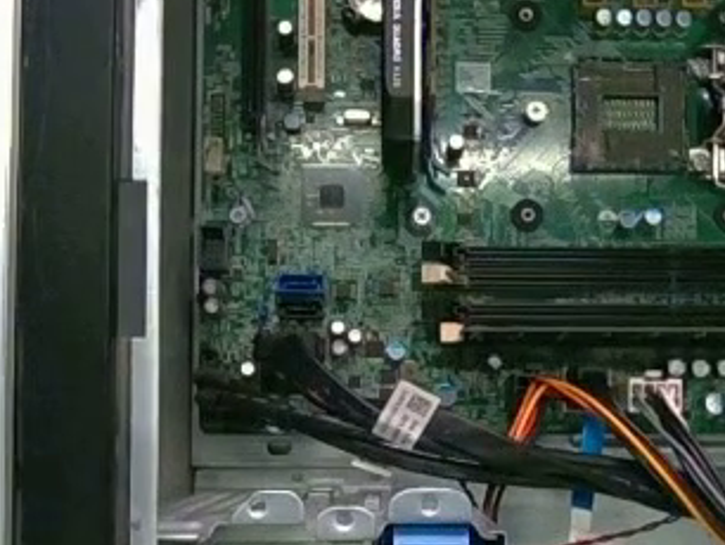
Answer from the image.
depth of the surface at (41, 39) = 19.4cm.
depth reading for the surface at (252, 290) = 34.5cm.
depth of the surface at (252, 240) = 34.8cm.
